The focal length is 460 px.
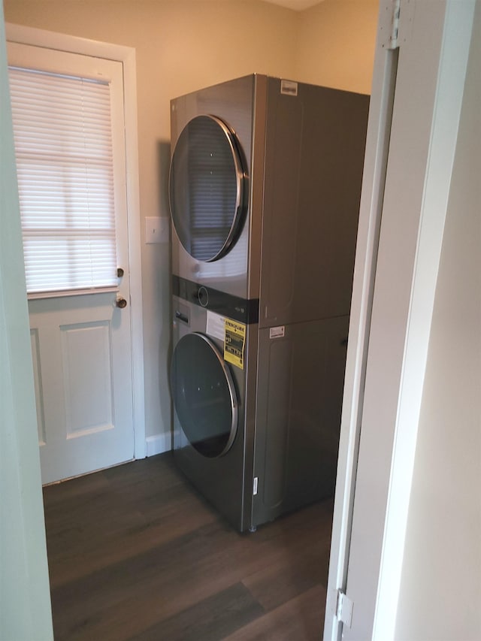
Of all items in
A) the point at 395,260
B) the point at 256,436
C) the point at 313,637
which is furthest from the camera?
the point at 256,436

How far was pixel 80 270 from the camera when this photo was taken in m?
2.17

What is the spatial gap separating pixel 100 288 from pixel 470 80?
1773 millimetres

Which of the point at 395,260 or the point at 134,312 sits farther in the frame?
the point at 134,312

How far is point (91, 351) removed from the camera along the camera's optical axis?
90.6 inches

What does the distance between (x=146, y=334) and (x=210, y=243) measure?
78 centimetres

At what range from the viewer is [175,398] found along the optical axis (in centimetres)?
236

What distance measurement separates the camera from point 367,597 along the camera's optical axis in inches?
48.1

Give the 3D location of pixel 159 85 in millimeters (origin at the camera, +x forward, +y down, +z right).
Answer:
(2207, -1125, -386)

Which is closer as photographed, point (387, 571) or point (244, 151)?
point (387, 571)

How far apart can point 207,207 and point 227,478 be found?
1.15 meters

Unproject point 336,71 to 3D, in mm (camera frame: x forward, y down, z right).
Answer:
(2404, -1300, 499)

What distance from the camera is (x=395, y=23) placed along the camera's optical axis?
0.97 m

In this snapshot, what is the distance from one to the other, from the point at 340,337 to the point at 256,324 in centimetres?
50

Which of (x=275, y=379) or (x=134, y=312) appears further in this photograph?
(x=134, y=312)

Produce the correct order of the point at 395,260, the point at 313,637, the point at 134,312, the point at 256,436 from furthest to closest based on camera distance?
the point at 134,312
the point at 256,436
the point at 313,637
the point at 395,260

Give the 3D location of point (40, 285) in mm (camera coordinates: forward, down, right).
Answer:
(2090, -157, -903)

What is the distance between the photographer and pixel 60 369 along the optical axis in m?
2.22

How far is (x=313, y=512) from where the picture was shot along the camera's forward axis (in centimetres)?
218

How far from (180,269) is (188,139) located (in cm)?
57

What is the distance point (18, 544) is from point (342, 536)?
34.9 inches

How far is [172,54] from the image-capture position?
2201mm

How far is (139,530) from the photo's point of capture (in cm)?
202
